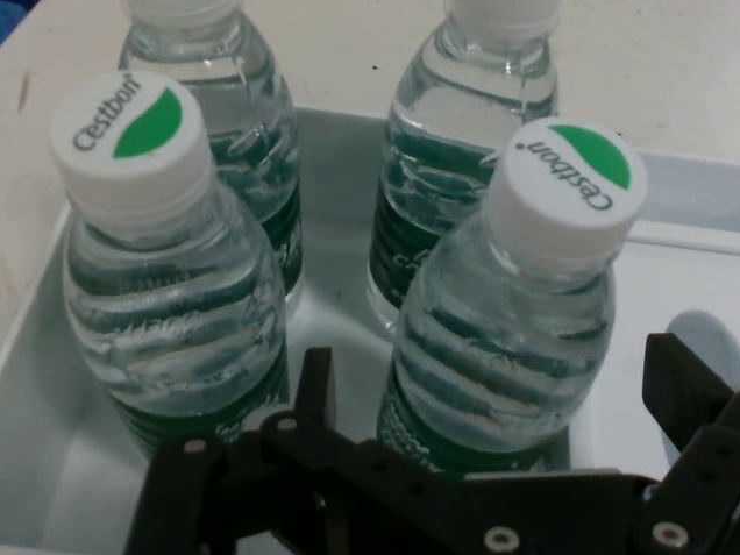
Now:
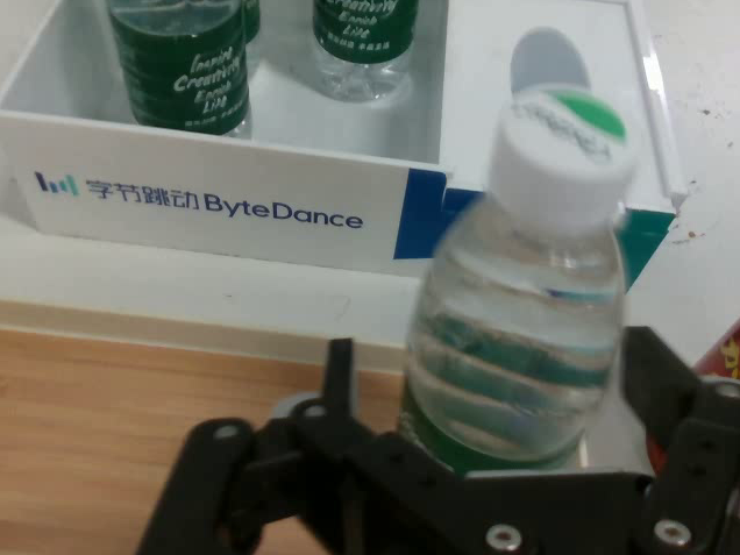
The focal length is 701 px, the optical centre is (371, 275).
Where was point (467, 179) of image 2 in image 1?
out of view
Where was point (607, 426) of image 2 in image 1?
out of view
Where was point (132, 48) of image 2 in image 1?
[130, 414]
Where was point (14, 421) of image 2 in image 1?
out of view
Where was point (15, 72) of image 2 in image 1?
out of view
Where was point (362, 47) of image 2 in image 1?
hidden
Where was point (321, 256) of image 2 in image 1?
out of view
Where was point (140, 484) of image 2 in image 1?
out of view
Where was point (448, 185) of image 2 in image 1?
out of view
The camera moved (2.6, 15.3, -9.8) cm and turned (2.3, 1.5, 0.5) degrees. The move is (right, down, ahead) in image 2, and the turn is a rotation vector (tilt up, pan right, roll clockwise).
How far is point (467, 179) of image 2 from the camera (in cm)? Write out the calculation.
Same point in image 1: out of view, so can't triangulate
Depth by eye ≈ 30.4 cm
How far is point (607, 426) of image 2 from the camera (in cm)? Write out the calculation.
Same point in image 1: out of view, so can't triangulate
Depth by eye ≈ 32.5 cm
